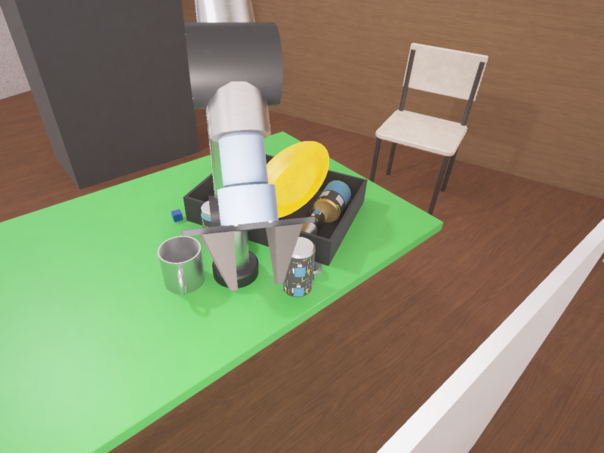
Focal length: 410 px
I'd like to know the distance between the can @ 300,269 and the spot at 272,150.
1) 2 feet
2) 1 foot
1
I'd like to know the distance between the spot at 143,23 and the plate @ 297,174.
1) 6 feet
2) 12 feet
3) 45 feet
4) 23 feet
1
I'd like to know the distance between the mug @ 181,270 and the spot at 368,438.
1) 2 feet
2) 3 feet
2
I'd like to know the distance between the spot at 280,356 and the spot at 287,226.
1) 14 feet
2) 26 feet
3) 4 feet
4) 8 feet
3
